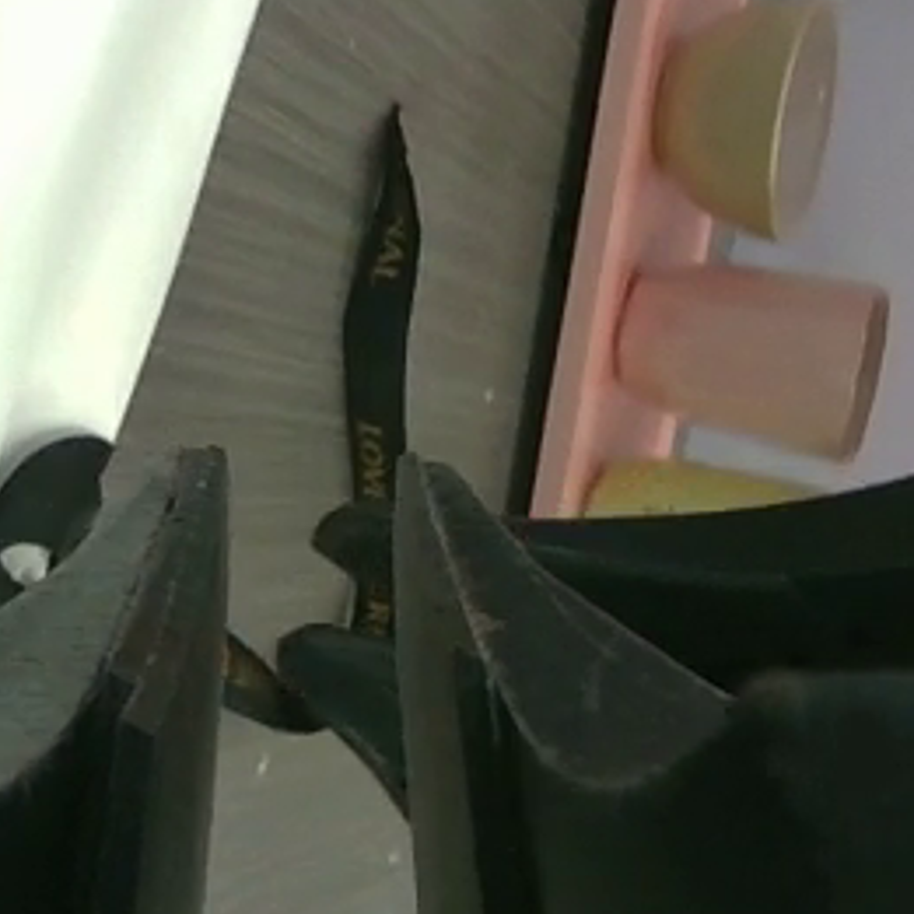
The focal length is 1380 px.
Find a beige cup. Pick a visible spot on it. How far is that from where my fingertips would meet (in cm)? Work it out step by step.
Where the fingertips would meet: at (305, 463), depth ≈ 14.9 cm
Beige cup: at (740, 113), depth ≈ 60.2 cm
Ahead = object depth − fingertip depth = 60.2 − 14.9 = 45.3 cm
Right of the fingertips ≈ 18.1 cm
Down from the fingertips ≈ -9.8 cm
Total distance = √(ahead² + right² + down²) = √(45.3² + 18.1² + (-9.8)²) = 49.8 cm
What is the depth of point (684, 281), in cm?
64.3
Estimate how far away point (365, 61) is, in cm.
45.4
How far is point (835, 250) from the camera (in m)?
0.977
